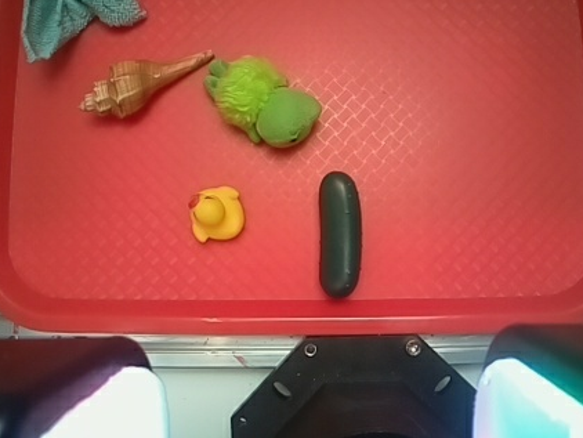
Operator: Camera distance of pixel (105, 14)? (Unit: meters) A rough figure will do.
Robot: ~0.28 meters
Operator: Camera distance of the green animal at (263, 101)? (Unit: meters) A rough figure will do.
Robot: ~0.26 meters
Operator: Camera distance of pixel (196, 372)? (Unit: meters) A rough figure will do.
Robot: ~0.28 meters
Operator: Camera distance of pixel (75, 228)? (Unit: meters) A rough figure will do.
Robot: ~0.29 meters
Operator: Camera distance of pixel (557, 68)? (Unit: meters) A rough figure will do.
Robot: ~0.27 meters
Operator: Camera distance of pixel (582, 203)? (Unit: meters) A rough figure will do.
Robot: ~0.27 meters
